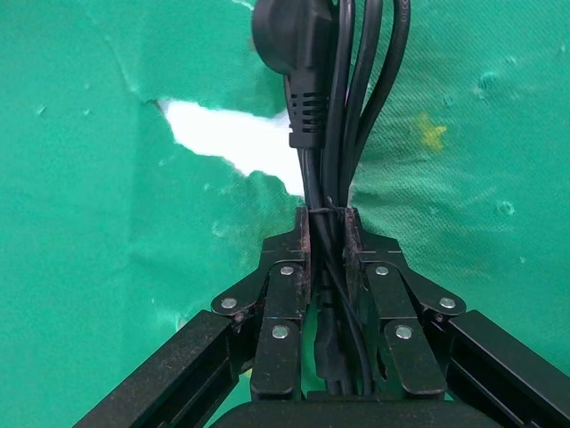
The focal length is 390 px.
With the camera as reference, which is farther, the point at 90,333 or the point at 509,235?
the point at 90,333

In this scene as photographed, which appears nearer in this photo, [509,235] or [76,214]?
[509,235]

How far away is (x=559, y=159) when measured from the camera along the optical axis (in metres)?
0.16

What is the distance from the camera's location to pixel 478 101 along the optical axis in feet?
0.54

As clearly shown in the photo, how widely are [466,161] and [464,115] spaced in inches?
0.80

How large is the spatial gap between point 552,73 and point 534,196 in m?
0.05

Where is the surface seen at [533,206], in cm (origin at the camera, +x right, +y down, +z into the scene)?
(10.8, -0.3, 16.1)

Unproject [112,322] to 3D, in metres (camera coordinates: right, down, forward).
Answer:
(-0.099, 0.063, 0.228)

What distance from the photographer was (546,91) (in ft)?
0.51

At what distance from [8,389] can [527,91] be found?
1.105 ft

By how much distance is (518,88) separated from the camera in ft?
0.52

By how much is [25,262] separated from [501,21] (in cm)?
28.3

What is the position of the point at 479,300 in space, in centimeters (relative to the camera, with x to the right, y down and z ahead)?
(8.9, 4.0, 17.1)

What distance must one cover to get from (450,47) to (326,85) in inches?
2.65

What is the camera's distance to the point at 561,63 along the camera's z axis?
15.3 centimetres

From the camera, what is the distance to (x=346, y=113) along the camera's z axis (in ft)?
0.46

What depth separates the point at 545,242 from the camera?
16.1 cm

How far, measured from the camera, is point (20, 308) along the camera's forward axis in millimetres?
244

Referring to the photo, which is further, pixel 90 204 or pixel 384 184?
pixel 90 204

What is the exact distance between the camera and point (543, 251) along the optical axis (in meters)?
0.16
